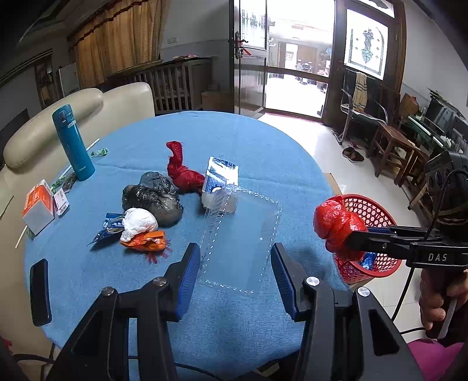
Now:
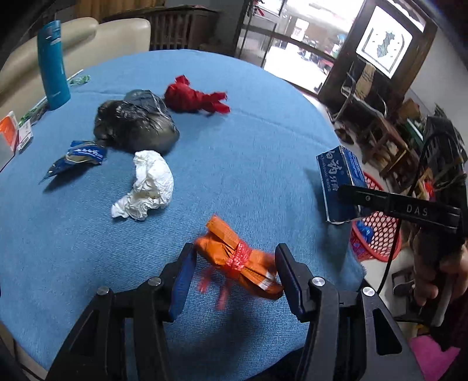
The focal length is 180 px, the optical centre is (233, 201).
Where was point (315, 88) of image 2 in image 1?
[318, 112]
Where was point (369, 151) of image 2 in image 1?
[380, 162]
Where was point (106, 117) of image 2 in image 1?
[129, 198]
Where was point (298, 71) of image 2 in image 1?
[298, 99]
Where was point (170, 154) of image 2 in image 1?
[179, 223]
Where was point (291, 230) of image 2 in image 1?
[269, 269]
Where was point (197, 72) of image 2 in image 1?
[195, 135]
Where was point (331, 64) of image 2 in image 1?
[326, 84]
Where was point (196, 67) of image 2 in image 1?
[195, 131]
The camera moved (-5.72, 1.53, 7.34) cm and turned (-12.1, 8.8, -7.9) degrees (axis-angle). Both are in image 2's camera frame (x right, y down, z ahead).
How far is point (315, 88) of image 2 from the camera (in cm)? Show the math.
In image 1: (318, 112)
Lens distortion: too large to triangulate
Depth by eye ≈ 213.1 cm
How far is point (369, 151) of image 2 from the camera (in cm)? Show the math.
In image 1: (380, 162)
Lens distortion: too large to triangulate
Depth by eye ≈ 137.4 cm
